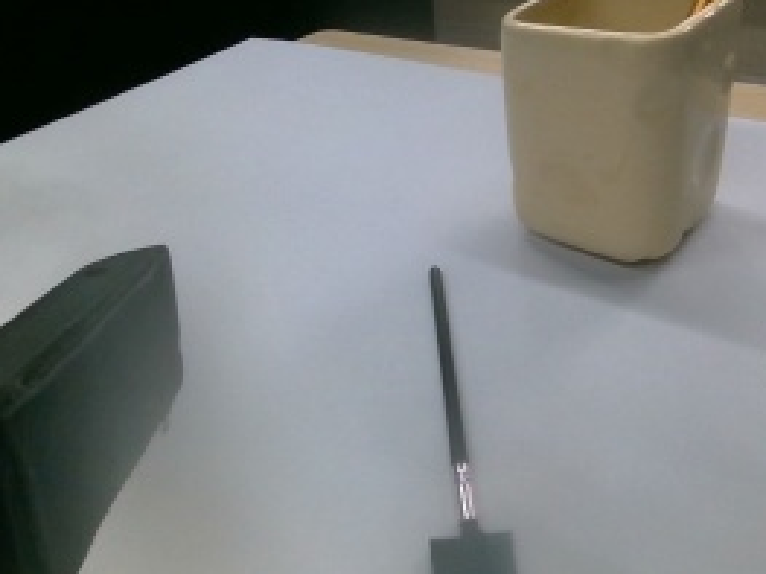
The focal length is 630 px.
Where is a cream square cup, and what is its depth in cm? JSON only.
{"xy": [618, 65], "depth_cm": 23.6}
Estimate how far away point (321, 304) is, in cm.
30.1
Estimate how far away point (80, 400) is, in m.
0.06
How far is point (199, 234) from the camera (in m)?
0.37
